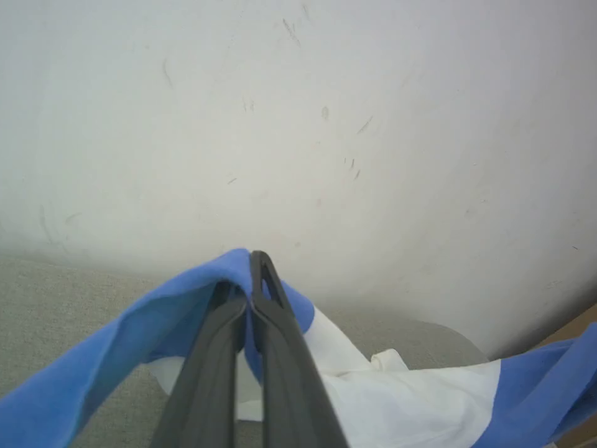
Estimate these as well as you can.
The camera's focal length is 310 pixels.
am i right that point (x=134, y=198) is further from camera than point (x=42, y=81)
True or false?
True
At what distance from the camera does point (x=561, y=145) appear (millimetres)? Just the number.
515
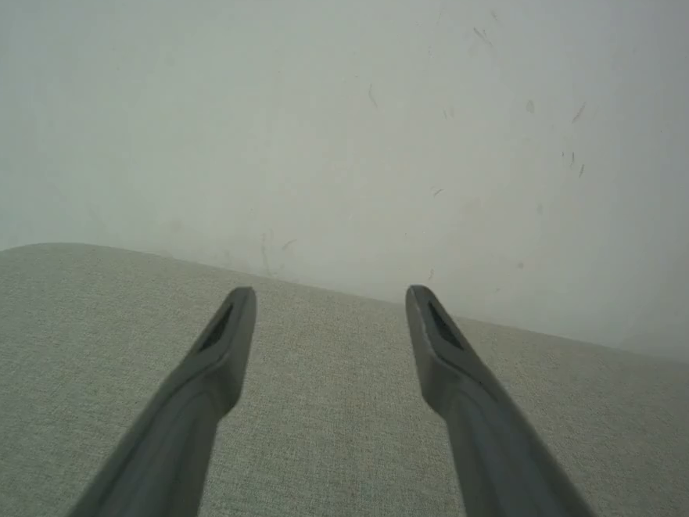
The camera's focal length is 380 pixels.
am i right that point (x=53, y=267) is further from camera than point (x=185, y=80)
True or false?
False
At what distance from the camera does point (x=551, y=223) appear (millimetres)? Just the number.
526
